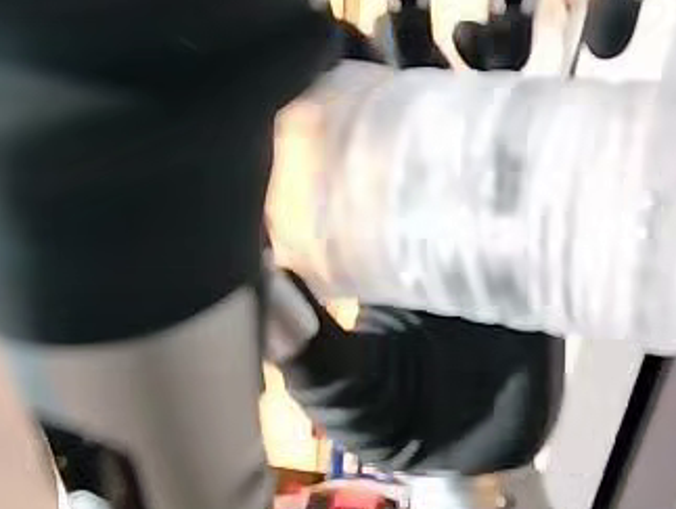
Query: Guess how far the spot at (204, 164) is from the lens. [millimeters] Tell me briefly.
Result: Roughly 69 mm from the viewpoint.
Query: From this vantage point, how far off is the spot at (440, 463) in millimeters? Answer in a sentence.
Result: That's 218 mm.
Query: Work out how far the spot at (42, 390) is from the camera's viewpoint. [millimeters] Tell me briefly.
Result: 90 mm.
